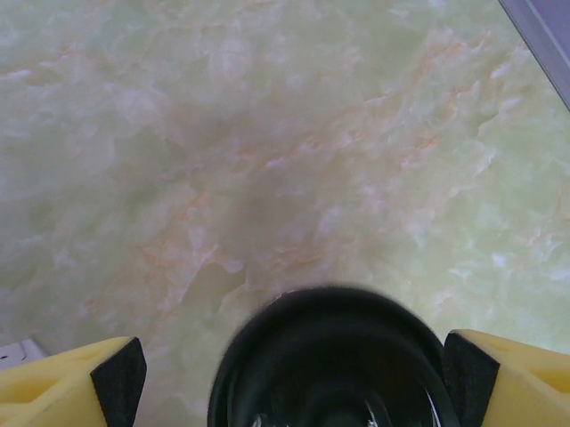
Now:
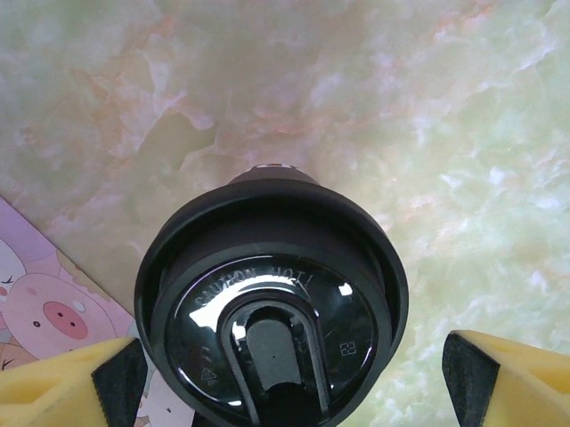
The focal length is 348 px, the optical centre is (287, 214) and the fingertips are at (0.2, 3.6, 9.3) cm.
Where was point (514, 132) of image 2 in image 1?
[496, 220]
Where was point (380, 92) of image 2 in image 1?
[374, 213]
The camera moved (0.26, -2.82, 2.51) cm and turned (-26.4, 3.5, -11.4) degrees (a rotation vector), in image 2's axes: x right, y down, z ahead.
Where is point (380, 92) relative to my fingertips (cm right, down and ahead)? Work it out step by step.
Same point in image 1: (374, 213)
Lens distortion: small
Without the rotation = (374, 213) rotated by (26.4, -3.5, 11.4) degrees = (375, 60)
Shift in y = 60 - 92 = -32 px
Pixels from centre = 60 - 214 = -154 px
Depth = (focal length * move down - pixels from centre * move ahead) / shift = (348 * (-2.82) - (-154) * 2.51) / (-32) = (-981.36 - (-386.54)) / (-32) = -594.82 / (-32) = 18.6 cm
Right of the camera = (x - centre x) * depth / focal length = (380 - 287) * 18.6 / 348 = 5.0 cm
Down from the camera = (y - centre y) * depth / focal length = (92 - 214) * 18.6 / 348 = -6.5 cm
Offset = (right, down, depth) - fingertips = (5.0, -6.5, 18.6) - (0.2, 3.6, 9.3) = (4.8, -10.1, 9.3) cm
Between the fingers? no
